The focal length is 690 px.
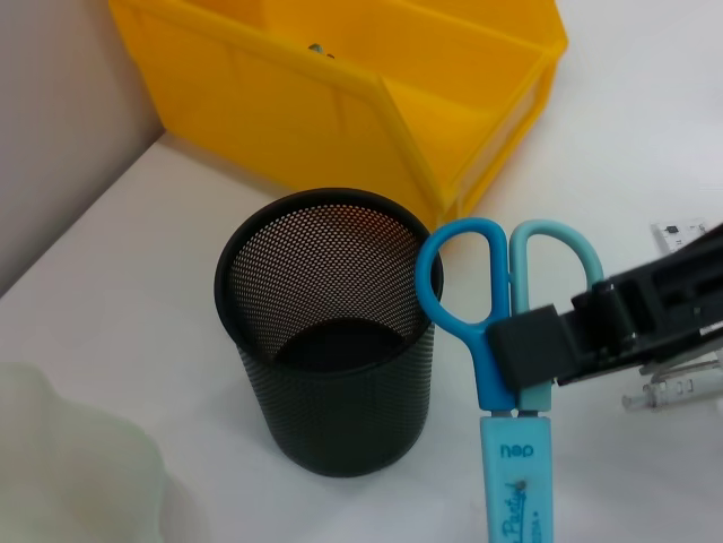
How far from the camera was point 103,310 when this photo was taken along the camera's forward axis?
367 millimetres

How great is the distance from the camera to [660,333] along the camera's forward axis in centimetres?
19.0

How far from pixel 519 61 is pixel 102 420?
0.928 ft

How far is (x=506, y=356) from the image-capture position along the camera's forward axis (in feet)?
0.64

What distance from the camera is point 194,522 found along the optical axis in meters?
0.30

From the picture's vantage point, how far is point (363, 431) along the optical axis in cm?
26.9

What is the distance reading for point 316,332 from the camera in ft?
1.12

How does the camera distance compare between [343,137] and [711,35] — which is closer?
[343,137]

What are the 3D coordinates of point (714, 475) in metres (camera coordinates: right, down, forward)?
(0.155, 0.086, 0.298)

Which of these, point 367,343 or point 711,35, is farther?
point 711,35

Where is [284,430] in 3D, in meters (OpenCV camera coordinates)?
(-0.029, 0.064, 0.284)

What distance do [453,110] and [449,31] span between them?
0.169 ft

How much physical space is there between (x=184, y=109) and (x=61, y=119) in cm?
6.6

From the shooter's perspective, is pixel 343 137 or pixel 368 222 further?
pixel 343 137

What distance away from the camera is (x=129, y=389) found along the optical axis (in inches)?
13.35

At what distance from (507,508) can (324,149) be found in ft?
0.68

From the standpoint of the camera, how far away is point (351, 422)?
0.852ft

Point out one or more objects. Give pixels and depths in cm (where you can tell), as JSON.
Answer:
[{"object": "scissors", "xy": [495, 283]}, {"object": "pen holder", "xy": [328, 341], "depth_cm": 34.1}]
